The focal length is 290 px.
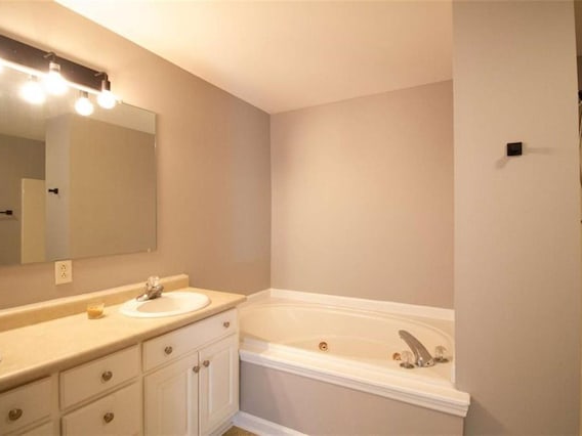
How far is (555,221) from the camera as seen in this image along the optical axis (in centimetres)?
117

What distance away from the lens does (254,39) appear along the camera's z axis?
181 cm

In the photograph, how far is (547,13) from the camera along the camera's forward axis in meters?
1.18

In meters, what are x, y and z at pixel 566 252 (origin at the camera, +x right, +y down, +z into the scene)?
(1.16, 0.14, 1.16)

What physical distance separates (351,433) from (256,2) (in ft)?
7.78

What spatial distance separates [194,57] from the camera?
2.03 m

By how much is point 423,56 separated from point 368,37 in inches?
18.7

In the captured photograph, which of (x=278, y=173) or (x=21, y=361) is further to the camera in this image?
(x=278, y=173)

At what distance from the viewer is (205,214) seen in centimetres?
230

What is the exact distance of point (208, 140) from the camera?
2.34 meters

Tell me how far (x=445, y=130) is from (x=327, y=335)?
78.8 inches

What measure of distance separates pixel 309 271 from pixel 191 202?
4.38 feet

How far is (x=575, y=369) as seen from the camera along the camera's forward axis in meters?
1.14

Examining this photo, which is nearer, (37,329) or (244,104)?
(37,329)

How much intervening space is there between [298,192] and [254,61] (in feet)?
4.17

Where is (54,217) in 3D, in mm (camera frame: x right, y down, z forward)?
(-1189, -3, 1503)

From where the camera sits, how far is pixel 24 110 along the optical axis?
1429mm

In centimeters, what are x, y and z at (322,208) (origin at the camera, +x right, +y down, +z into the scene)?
(31, -10, 281)

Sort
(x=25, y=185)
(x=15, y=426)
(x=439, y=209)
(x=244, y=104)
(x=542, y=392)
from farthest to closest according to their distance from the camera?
(x=244, y=104) > (x=439, y=209) > (x=25, y=185) > (x=542, y=392) > (x=15, y=426)

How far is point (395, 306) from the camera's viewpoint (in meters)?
2.46

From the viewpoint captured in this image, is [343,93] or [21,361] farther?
[343,93]

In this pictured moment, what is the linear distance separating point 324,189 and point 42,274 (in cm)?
212

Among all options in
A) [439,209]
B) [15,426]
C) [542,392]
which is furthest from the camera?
[439,209]
